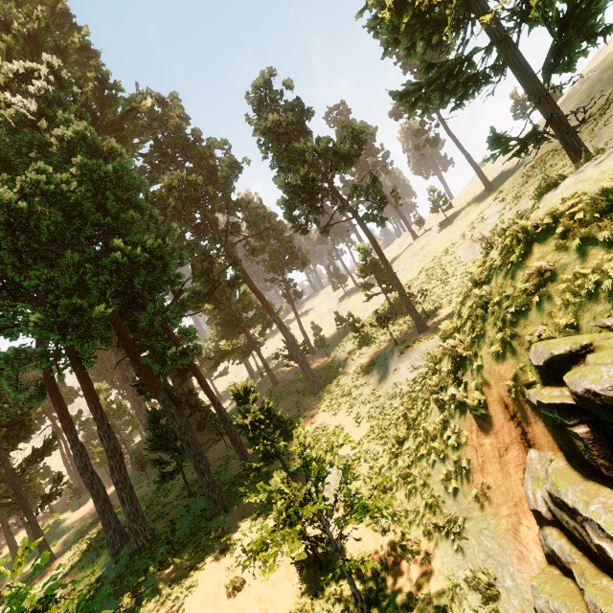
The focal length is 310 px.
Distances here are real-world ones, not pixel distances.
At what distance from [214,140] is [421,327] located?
1111 inches

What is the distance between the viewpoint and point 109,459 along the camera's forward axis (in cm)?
1670

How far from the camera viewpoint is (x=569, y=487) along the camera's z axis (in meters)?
5.20

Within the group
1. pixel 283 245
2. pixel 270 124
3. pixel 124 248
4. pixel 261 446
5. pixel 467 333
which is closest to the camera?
pixel 467 333

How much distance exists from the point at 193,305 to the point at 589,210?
86.9 ft

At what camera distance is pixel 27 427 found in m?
28.0

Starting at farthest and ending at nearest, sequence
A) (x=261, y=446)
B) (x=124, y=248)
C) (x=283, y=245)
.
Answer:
1. (x=283, y=245)
2. (x=124, y=248)
3. (x=261, y=446)

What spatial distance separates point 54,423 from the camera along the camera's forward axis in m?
46.2

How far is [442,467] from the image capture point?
9.46 m

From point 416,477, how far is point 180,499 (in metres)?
16.9

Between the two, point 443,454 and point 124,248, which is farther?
point 124,248

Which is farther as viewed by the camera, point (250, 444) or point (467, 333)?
point (250, 444)

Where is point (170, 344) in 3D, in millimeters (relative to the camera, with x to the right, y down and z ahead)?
(-7341, 2035, 16484)

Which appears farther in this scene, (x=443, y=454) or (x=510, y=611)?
(x=443, y=454)

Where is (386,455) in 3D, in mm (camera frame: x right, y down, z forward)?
(3600, 6704, 13797)

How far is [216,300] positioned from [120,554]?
24207 mm

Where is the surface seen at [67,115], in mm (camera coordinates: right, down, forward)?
(-14388, -11504, 18453)

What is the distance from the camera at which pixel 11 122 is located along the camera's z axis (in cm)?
1678

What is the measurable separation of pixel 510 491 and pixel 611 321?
15.1 feet

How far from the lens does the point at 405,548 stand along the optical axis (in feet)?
30.9

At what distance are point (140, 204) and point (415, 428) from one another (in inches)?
857

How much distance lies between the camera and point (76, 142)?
54.7 ft

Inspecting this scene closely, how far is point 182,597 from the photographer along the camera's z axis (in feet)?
39.3
